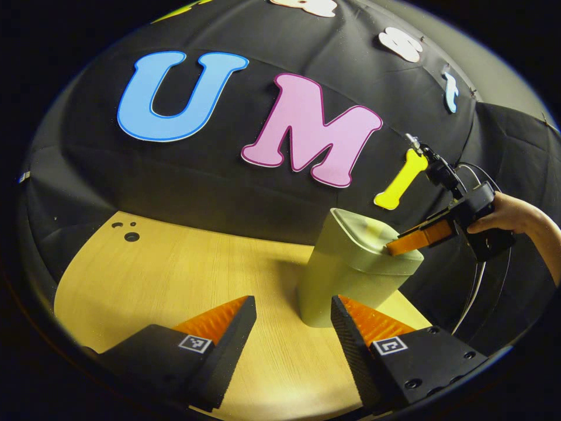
How far away does the pale green bin located at (346, 275) sit from the point where this was shot?
(A) 60 centimetres
(B) 29 centimetres
Answer:
(B)
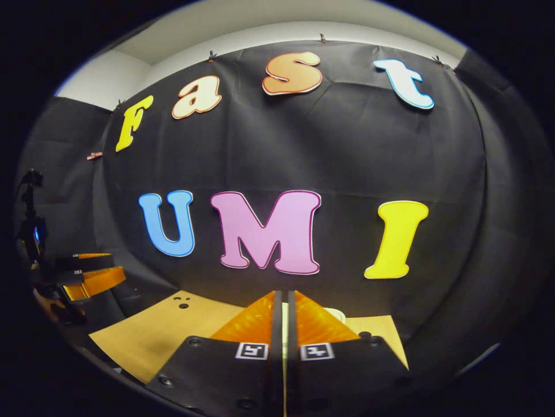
How far away does the counter located at (164, 330) sit from the point where this was shot?
(A) 25 centimetres
(B) 13 centimetres
(C) 50 centimetres
(D) 98 centimetres
Answer:
(C)
